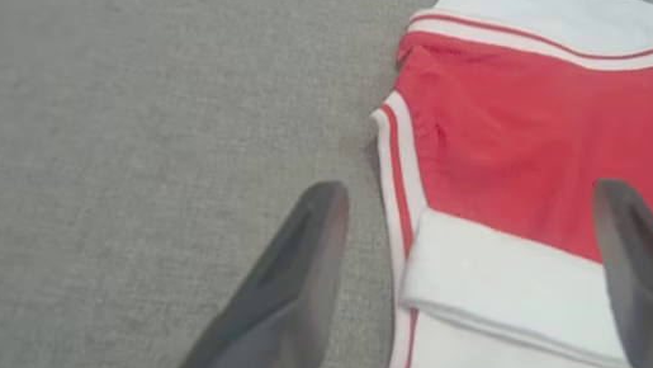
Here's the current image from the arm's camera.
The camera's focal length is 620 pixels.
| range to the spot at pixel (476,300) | 7 inches. |
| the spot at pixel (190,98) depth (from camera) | 9 inches. |
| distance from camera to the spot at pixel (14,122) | 8 inches. |
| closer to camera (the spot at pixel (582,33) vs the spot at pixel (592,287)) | The spot at pixel (592,287). |
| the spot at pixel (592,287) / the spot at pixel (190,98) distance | 6 inches. |
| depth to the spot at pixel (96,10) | 10 inches. |
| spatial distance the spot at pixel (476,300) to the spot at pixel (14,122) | 6 inches. |
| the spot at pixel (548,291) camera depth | 7 inches. |
